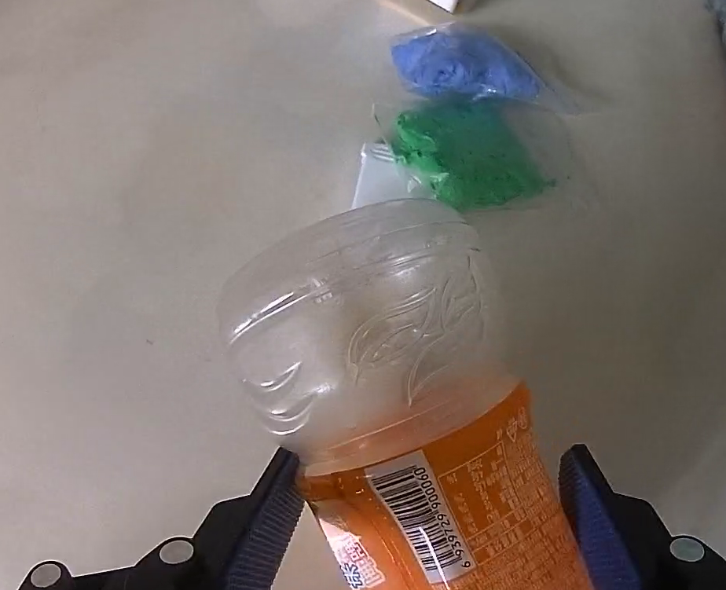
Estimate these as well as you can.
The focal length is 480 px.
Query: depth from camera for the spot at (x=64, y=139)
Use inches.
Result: 6.2 inches
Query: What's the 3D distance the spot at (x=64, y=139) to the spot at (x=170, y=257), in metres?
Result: 0.074 metres
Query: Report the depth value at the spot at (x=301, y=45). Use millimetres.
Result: 178 millimetres
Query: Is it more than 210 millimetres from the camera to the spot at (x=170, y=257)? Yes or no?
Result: no
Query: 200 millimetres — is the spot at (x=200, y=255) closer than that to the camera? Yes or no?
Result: yes
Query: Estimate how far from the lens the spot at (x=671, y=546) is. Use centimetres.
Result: 6.9 centimetres
